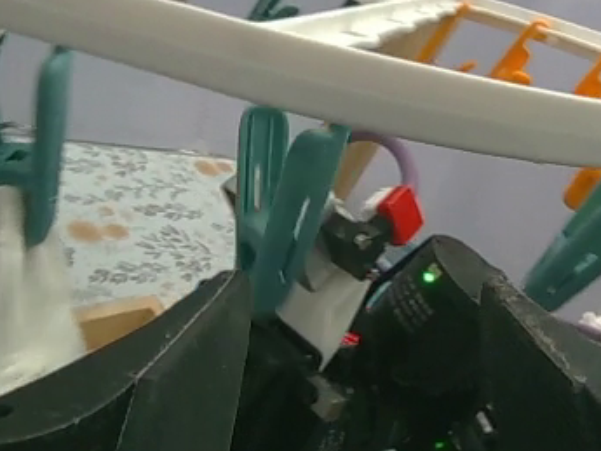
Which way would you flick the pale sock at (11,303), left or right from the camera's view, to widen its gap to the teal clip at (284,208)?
left

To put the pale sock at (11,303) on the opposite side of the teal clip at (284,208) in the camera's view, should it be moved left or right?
right

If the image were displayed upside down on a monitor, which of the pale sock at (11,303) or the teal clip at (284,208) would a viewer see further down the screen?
the teal clip

